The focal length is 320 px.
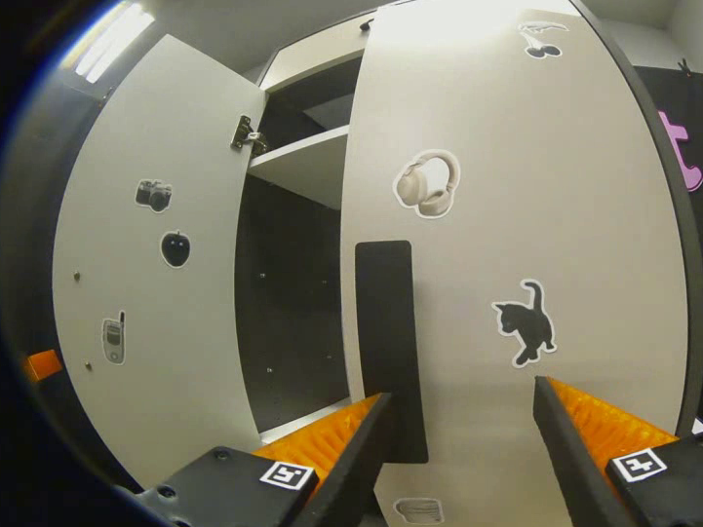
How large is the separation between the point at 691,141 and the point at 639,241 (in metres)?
0.806

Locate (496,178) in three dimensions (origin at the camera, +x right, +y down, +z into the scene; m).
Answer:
(0.097, -0.068, 0.189)

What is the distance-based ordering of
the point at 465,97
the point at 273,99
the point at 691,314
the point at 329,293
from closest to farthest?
1. the point at 691,314
2. the point at 465,97
3. the point at 273,99
4. the point at 329,293

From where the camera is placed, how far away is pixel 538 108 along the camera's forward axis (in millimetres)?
182

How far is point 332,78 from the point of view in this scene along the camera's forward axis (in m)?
0.415

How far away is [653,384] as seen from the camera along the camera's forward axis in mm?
118

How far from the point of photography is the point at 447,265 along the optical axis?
19.6 centimetres

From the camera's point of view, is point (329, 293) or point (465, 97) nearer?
point (465, 97)

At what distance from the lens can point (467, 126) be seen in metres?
0.205

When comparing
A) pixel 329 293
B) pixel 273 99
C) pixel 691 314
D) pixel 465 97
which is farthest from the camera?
pixel 329 293

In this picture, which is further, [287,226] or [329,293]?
[329,293]

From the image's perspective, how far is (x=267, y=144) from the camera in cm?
45.7

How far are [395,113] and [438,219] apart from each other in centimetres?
11.9

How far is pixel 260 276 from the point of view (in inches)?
18.20

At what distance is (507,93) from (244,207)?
37.4 centimetres

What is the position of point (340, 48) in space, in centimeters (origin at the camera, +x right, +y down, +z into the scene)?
(-5.2, -36.5, 37.1)

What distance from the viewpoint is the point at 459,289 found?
0.190m

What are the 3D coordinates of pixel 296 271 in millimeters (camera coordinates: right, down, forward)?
(-96, 15, 534)

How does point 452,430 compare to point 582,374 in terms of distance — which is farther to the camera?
point 452,430

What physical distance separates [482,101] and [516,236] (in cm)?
13.3

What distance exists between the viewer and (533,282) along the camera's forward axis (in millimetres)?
169

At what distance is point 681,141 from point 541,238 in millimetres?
826

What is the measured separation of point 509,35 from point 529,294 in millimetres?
292
